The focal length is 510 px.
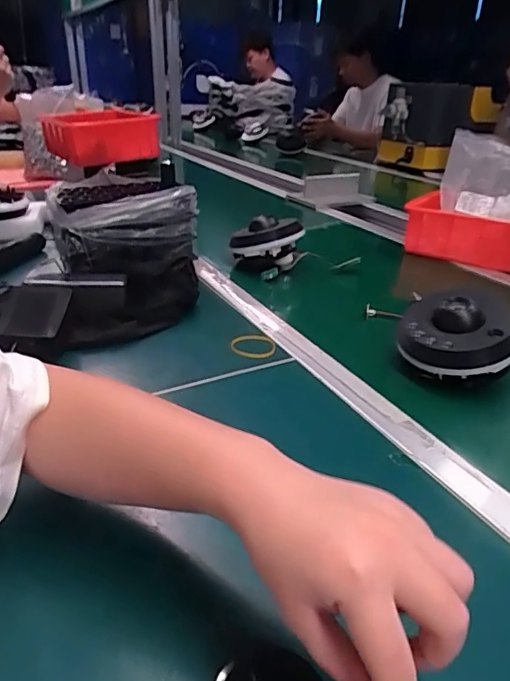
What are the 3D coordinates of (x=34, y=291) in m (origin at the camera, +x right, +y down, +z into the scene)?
(-0.268, -0.060, 0.627)

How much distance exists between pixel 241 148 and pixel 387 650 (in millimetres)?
2541

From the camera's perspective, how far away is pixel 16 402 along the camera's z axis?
32.9 cm

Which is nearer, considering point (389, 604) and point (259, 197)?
point (389, 604)

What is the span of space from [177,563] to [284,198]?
116.7 centimetres

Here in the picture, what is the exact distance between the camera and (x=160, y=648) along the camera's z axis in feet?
1.020

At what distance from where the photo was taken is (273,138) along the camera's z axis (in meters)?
2.308

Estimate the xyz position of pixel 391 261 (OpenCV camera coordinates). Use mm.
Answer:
(283, -163, 1065)

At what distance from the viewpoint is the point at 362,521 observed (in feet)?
0.802

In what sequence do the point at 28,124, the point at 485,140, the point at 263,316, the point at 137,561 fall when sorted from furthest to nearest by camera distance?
1. the point at 28,124
2. the point at 485,140
3. the point at 263,316
4. the point at 137,561

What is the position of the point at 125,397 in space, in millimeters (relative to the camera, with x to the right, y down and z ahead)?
(-88, 39, 350)

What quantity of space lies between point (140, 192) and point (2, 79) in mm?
964

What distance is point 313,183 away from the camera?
4.574 ft

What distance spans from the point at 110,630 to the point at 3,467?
0.122 m

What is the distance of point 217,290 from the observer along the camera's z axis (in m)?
0.799

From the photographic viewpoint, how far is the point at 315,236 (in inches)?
52.19

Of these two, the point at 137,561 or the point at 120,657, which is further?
the point at 137,561

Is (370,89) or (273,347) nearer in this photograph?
(273,347)

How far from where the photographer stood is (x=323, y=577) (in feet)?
0.754

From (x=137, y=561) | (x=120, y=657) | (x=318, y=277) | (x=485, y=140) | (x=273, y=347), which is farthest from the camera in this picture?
(x=485, y=140)

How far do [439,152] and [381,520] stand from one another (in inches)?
66.85

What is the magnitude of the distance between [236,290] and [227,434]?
511mm

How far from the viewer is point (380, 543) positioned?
0.234 m
